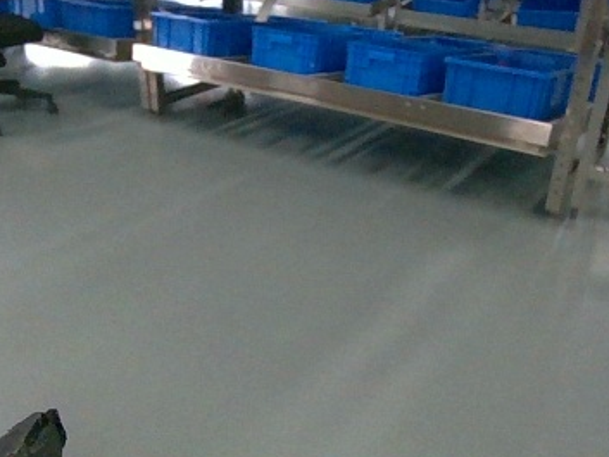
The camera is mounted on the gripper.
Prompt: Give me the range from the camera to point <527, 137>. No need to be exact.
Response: 227 cm, roughly.

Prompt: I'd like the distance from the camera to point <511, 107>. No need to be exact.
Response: Point <511, 107> sits about 229 cm away.

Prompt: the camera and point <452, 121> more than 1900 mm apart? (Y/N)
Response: Y.

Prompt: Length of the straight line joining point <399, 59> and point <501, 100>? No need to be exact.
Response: Best guess: 40 cm.

